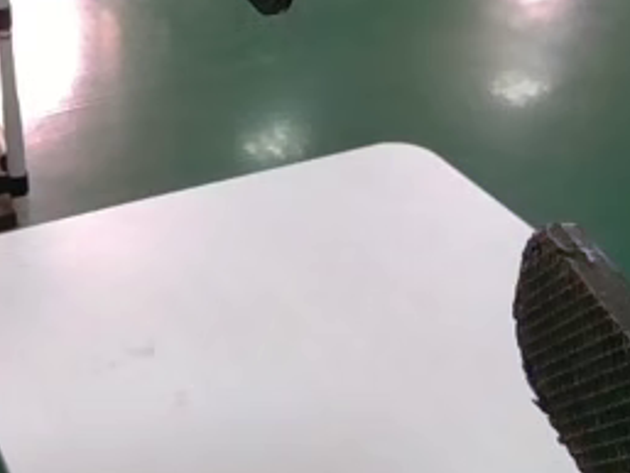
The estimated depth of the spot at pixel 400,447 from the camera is 0.9 meters.
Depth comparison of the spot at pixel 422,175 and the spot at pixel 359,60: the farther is the spot at pixel 359,60.
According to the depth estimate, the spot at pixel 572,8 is 3.2 meters from the camera.
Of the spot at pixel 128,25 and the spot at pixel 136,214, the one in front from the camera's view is the spot at pixel 136,214.
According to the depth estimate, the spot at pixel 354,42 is 2.9 meters from the camera.
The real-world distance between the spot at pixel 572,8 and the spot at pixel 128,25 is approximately 1.3 meters.
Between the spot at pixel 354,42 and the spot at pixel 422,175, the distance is 1.8 meters.
